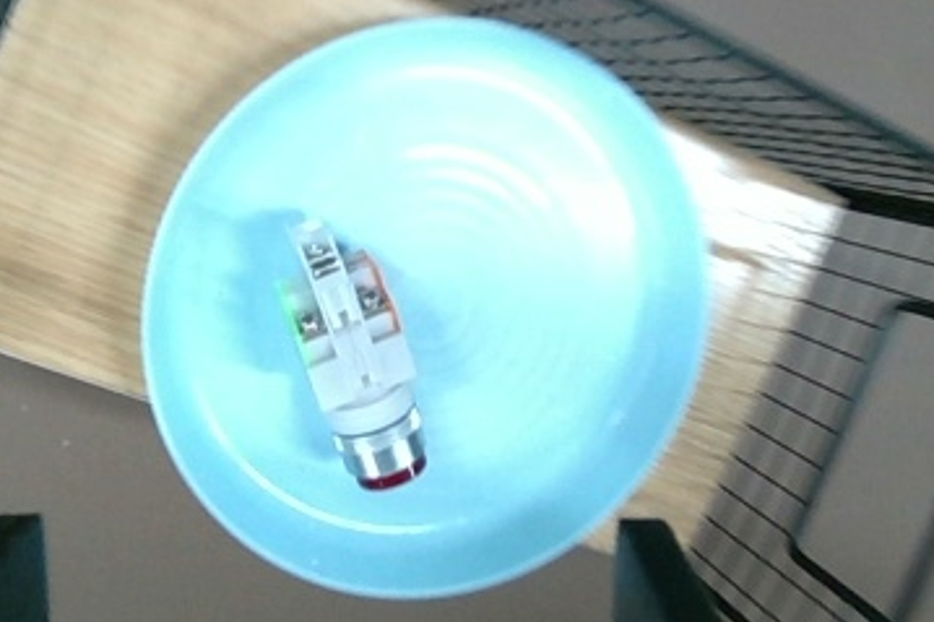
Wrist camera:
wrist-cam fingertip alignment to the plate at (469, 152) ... right by 3 cm; up by 6 cm
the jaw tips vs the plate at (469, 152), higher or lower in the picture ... lower
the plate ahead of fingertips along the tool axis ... 16 cm
